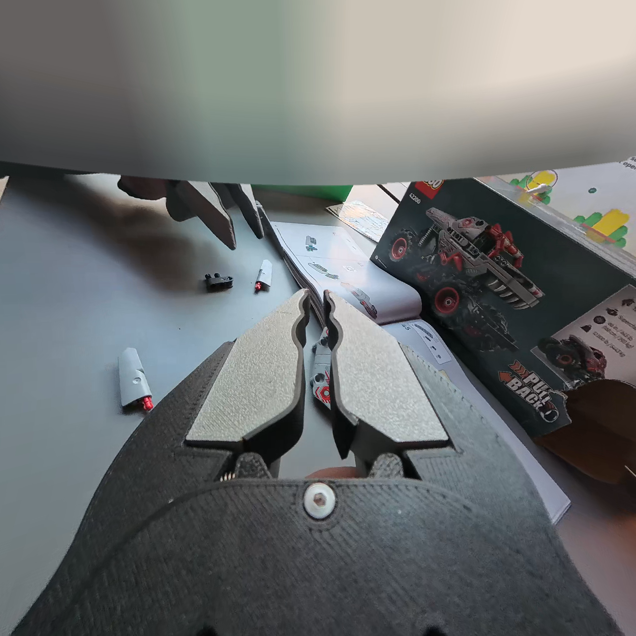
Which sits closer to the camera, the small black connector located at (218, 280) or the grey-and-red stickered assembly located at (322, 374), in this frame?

The grey-and-red stickered assembly.

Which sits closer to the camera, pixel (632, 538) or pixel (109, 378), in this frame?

Pixel (109, 378).

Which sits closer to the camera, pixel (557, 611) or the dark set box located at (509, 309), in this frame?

Pixel (557, 611).

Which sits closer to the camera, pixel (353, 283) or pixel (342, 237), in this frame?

Pixel (353, 283).

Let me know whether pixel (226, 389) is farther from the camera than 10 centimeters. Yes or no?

No.

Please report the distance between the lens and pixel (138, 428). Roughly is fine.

7 centimeters.

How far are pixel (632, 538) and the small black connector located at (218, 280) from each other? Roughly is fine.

39 centimeters.

